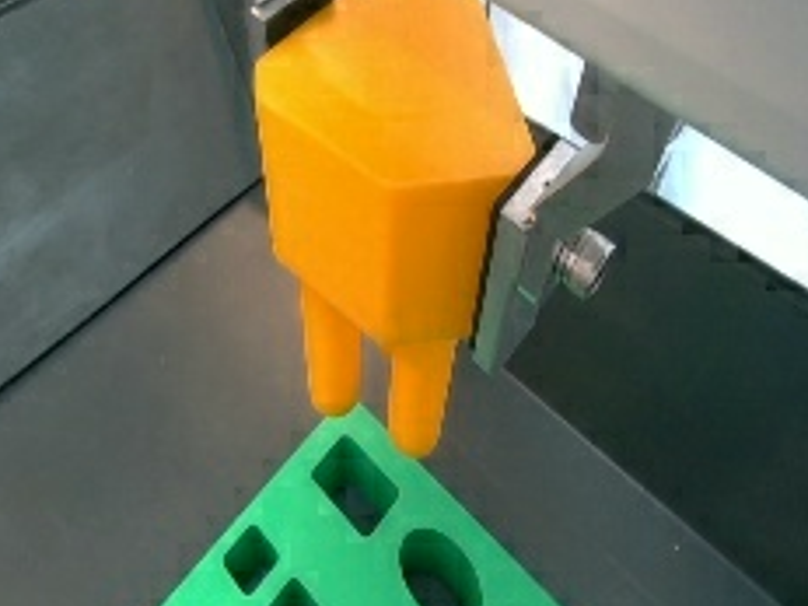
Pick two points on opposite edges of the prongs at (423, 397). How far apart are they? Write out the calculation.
Actual size ~ 1.7 cm
Edges: (391, 392), (446, 401)
Apparent size = sqrt((446 - 391)**2 + (401 - 392)**2) = 56 px
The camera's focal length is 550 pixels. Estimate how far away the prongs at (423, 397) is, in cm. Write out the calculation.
Depth = focal length * actual size / apparent size = 550 * 1.7 / 56 = 16.7 cm
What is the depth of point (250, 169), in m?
0.580
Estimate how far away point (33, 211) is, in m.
0.472
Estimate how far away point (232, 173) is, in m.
0.570
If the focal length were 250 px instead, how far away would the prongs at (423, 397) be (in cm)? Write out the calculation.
Depth = focal length * actual size / apparent size = 250 * 1.7 / 56 = 7.6 cm
